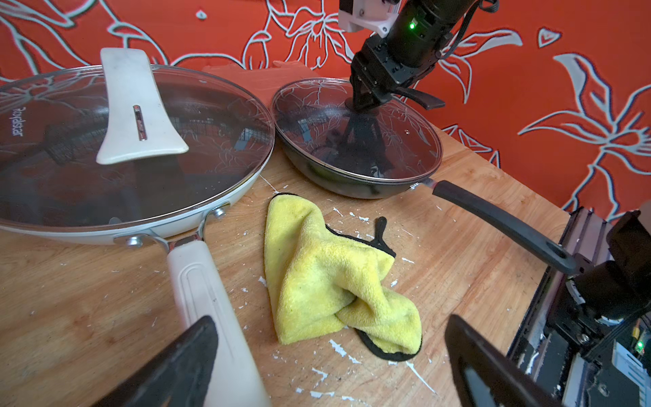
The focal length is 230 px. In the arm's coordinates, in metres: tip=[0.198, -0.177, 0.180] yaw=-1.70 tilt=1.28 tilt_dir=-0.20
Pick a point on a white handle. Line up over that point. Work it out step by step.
White handle: at (236, 387)
Where the gripper would land: (293, 392)
Gap right in the picture: about -0.041 m
Gap up in the picture: about -0.011 m (measured in the arm's xy plane; from this camera angle, the point appears above the landing spot)
Picture right, in the arm's axes = (cos(yaw), sin(yaw)) = (cos(-1.70), sin(-1.70)) = (-0.129, -0.992)
Picture up, in the arm's axes = (-sin(yaw), cos(yaw)) = (0.992, -0.129)
Move = gap right * picture right + gap up * picture up = -0.041 * (-0.129, -0.992) + (-0.011) * (0.992, -0.129) = (-0.006, 0.042) m
Target = tip + move = (0.198, -0.177) + (-0.006, 0.042) = (0.192, -0.135) m
Distance to move = sqrt((-0.006)^2 + 0.042^2) = 0.042 m
Lined up already (within 0.02 m)? 0.042 >= 0.02, so no
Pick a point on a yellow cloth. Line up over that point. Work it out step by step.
Yellow cloth: at (326, 272)
Where the gripper would land: (293, 392)
Gap right in the picture: about 0.017 m
Gap up in the picture: about 0.075 m
Picture right, in the arm's axes = (cos(yaw), sin(yaw)) = (cos(-1.70), sin(-1.70)) = (-0.129, -0.992)
Picture up, in the arm's axes = (-sin(yaw), cos(yaw)) = (0.992, -0.129)
Move = gap right * picture right + gap up * picture up = 0.017 * (-0.129, -0.992) + 0.075 * (0.992, -0.129) = (0.072, -0.027) m
Target = tip + move = (0.198, -0.177) + (0.072, -0.027) = (0.270, -0.204) m
Distance to move = sqrt(0.072^2 + (-0.027)^2) = 0.077 m
Lined up already (within 0.02 m)? 0.077 >= 0.02, so no
